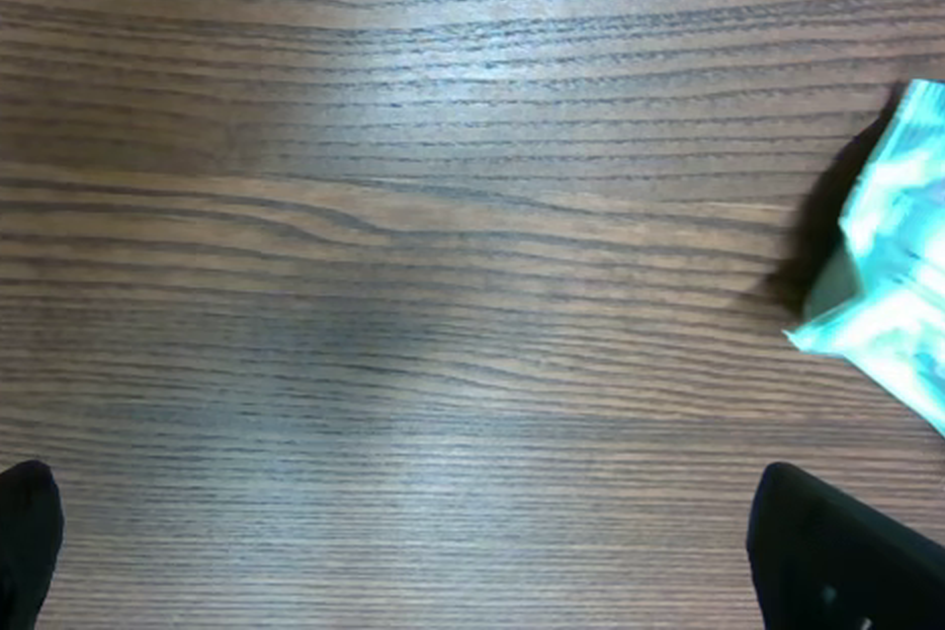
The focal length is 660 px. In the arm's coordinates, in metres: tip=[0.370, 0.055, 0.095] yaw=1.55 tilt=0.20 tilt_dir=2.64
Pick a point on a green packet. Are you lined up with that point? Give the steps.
Green packet: pixel (919, 308)
Spot straight below the gripper: (358, 283)
Gap right in the image ≈ 0.177 m
Gap up in the image ≈ -0.009 m
Image right, in the arm's axes = (cos(yaw), sin(yaw)) = (cos(1.55), sin(1.55)) = (0.021, 1.000)
Image up, in the arm's axes = (-sin(yaw), cos(yaw)) = (-1.000, 0.021)
Move = gap right × image right + gap up × image up = 0.177 × (0.021, 1.000) + (-0.009) × (-1.000, 0.021) = (0.013, 0.177) m
Goal = tip + move = (0.370, 0.055) + (0.013, 0.177) = (0.383, 0.232) m
Length of the move = √(0.013² + 0.177²) = 0.177 m
Lined up (within 0.02 m)? 0.177 ≥ 0.02, so no
